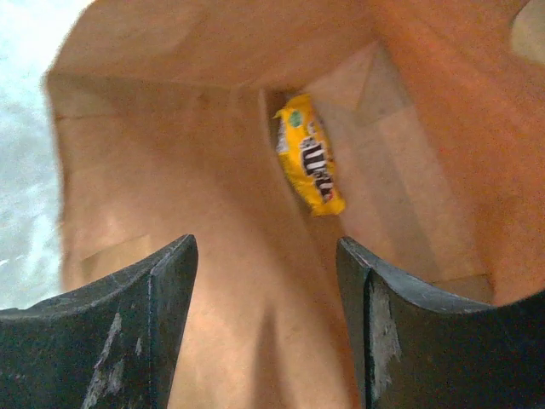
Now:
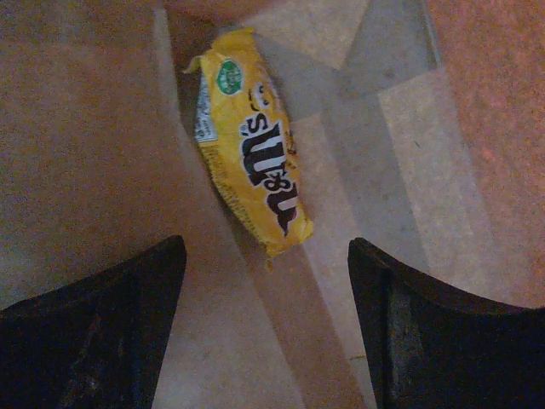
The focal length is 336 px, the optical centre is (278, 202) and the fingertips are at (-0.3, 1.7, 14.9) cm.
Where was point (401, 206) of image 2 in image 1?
[398, 187]
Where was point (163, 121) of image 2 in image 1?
[262, 142]
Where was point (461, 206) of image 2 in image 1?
[433, 184]
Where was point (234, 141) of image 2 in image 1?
[296, 151]
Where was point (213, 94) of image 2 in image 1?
[287, 127]
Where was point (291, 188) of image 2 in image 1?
[328, 177]
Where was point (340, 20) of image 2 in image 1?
[352, 85]
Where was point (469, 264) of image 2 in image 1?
[444, 221]
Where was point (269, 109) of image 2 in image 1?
[316, 134]
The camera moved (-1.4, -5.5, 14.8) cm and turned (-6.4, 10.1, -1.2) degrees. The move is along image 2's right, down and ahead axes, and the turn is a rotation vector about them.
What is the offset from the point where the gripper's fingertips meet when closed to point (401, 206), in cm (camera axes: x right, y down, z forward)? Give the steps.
Match in image 1: (398, 187)
Lens distortion: small
With the camera's turn undone = (398, 187) rotated by (6.4, -10.1, 1.2) degrees = (336, 152)
Parallax in x = 336 − 401 = -65 px
Pixels from centre = 336 − 278 = 58 px
Depth = (focal length × move right − pixels from centre × move ahead) ÷ parallax = (336 × (-1.4) − 58 × 14.8) ÷ (-65) = (-470.4 − 858.4) ÷ (-65) = -1328.8 ÷ (-65) = 20.4 cm
Right of the camera = (x − centre x) × depth ÷ focal length = (401 − 278) × 20.4 ÷ 336 = 7.5 cm
Down from the camera = (y − centre y) × depth ÷ focal length = (206 − 202) × 20.4 ÷ 336 = 0.2 cm
From the fingertips = (right, down, depth) − fingertips = (7.5, 0.2, 20.4) − (-0.3, 1.7, 14.9) = (7.8, -1.5, 5.5) cm
Between the fingers? no
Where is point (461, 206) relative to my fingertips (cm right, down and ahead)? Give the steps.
Match in image 1: (433, 184)
Lens distortion: small
With the camera's turn undone = (433, 184) rotated by (6.4, -10.1, 1.2) degrees = (368, 151)
Parallax in x = 368 − 461 = -93 px
Pixels from centre = 368 − 278 = 90 px
Depth = (focal length × move right − pixels from centre × move ahead) ÷ parallax = (336 × (-1.4) − 90 × 14.8) ÷ (-93) = (-470.4 − 1332) ÷ (-93) = -1802.4 ÷ (-93) = 19.4 cm
Right of the camera = (x − centre x) × depth ÷ focal length = (461 − 278) × 19.4 ÷ 336 = 10.6 cm
Down from the camera = (y − centre y) × depth ÷ focal length = (206 − 202) × 19.4 ÷ 336 = 0.2 cm
From the fingertips = (right, down, depth) − fingertips = (10.6, 0.2, 19.4) − (-0.3, 1.7, 14.9) = (10.9, -1.5, 4.5) cm
Between the fingers? no
